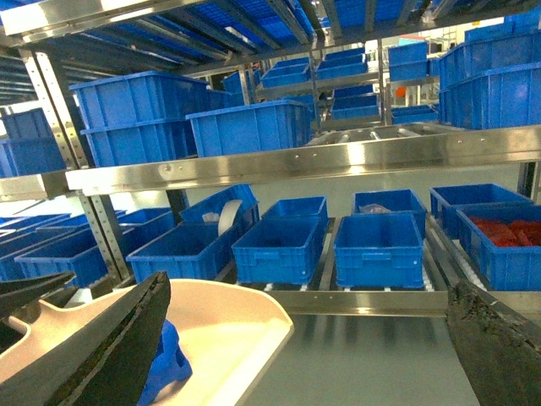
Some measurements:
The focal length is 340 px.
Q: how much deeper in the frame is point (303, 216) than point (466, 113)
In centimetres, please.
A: Close to 57.5 centimeters.
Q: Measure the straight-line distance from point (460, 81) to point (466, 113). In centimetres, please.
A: The distance is about 13.1 centimeters.
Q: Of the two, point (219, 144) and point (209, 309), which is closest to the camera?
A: Point (209, 309) is closer.
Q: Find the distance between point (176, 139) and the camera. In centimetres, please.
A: Roughly 124.8 centimeters.
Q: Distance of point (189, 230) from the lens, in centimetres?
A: It's 185.4 centimeters away.
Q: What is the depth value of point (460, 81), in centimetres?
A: Close to 119.3 centimeters.
